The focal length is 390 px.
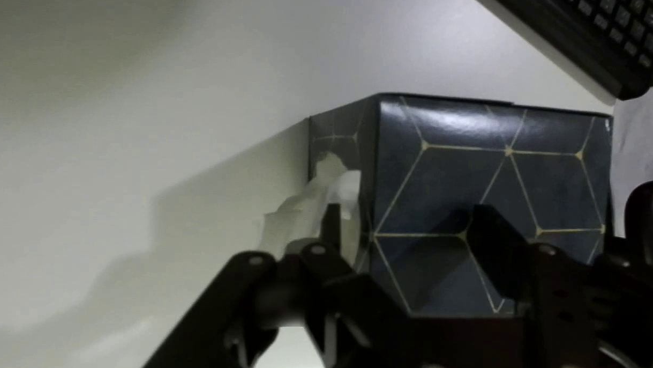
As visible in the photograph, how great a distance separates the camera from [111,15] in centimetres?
22.1

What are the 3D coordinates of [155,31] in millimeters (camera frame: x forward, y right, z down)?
(228, -99, -88)

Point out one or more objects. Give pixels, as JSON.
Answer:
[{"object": "tissue", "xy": [302, 208]}]

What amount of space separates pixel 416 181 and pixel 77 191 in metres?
0.189

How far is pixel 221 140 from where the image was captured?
24.3cm

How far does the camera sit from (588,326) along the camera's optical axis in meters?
0.083

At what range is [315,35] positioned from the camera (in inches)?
10.09

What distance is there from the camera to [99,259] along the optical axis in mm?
229

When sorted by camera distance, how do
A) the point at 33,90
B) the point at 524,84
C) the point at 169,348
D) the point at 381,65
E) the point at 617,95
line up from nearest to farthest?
the point at 169,348 → the point at 33,90 → the point at 381,65 → the point at 524,84 → the point at 617,95

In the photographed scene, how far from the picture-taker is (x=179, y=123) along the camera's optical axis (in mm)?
236

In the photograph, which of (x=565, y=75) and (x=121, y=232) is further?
(x=565, y=75)

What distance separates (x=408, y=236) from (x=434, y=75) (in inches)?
6.84

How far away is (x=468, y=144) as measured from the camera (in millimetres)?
152

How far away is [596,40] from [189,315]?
350mm

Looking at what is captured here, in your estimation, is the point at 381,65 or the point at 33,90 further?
the point at 381,65

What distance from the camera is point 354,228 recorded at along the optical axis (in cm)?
15.5

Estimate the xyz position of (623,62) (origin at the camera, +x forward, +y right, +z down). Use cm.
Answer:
(31.2, 23.8, -9.7)

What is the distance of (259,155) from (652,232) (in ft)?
1.683
